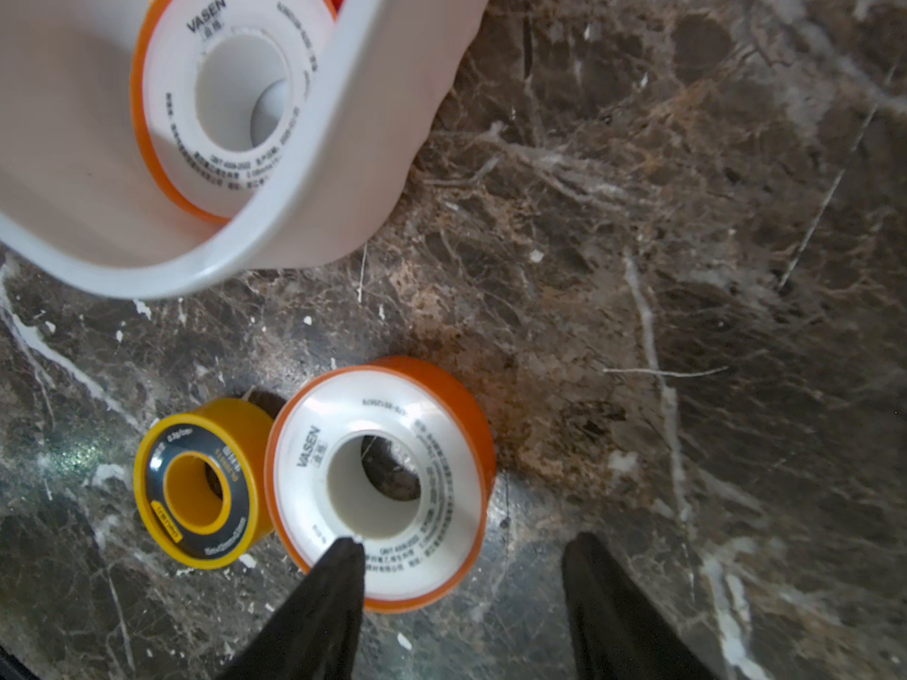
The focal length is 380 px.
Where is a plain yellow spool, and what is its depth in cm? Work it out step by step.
Location: (202, 447)
Edges: (202, 406), (203, 569)
Size in pixels = √((203 - 202)² + (569 - 406)²) = 163 px
Physical size ≈ 5.6 cm
Depth = focal length × physical size / size in pixels = 380 × 5.6 / 163 = 13.1 cm
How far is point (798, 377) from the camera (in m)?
0.11
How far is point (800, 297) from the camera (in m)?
0.11
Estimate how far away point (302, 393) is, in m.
0.12
